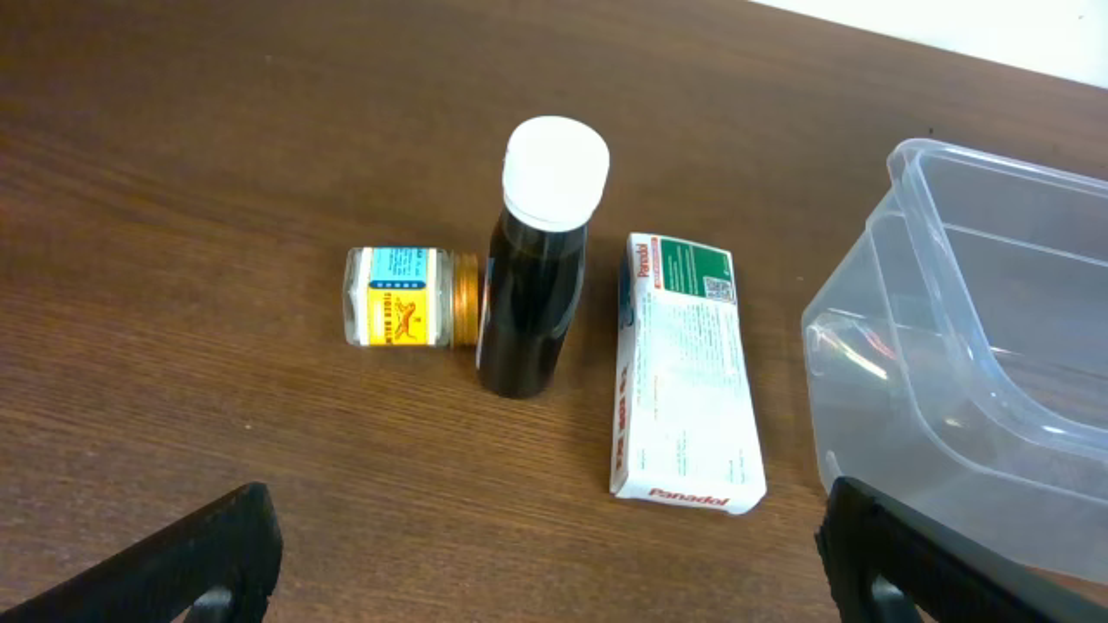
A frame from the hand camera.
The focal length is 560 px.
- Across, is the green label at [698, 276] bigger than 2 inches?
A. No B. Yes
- A
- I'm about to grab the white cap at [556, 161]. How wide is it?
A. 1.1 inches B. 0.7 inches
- A
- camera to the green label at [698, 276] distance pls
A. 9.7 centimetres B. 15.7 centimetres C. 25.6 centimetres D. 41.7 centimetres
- C
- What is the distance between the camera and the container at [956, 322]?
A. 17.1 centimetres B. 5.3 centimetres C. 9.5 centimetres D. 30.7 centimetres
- A
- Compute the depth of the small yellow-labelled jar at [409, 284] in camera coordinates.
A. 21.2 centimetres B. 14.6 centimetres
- A
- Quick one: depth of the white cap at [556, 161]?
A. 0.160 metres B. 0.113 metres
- A
